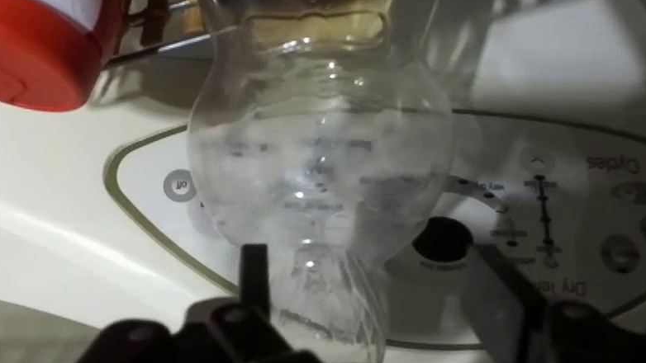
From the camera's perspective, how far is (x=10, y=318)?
594 millimetres

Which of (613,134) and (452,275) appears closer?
(452,275)

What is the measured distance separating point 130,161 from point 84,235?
0.150 feet

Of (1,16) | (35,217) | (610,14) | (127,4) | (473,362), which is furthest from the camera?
(610,14)

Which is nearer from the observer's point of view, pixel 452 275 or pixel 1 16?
pixel 1 16

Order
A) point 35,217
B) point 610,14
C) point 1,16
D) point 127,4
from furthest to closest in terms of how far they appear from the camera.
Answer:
point 610,14 → point 35,217 → point 127,4 → point 1,16

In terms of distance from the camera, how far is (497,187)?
35.5 centimetres

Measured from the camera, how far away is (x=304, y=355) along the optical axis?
10.2cm

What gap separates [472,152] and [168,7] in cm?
19.6

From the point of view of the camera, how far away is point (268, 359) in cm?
10.0

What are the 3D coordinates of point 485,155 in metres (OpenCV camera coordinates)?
(0.092, -0.015, 0.358)

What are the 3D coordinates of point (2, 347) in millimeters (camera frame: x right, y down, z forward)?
(-321, 167, 573)

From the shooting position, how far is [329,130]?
0.644ft

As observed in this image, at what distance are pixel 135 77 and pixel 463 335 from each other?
0.746ft

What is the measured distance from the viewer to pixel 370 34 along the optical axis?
0.652ft

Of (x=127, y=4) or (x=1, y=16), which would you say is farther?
(x=127, y=4)

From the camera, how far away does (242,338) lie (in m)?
0.11

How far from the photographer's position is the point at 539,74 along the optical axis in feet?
1.22

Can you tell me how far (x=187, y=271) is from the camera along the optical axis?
310 mm

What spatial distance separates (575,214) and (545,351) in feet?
0.88

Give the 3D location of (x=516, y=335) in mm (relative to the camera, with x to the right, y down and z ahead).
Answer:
(43, 34, 138)

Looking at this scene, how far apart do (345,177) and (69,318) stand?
228 mm

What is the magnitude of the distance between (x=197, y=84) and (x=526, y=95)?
19.2cm
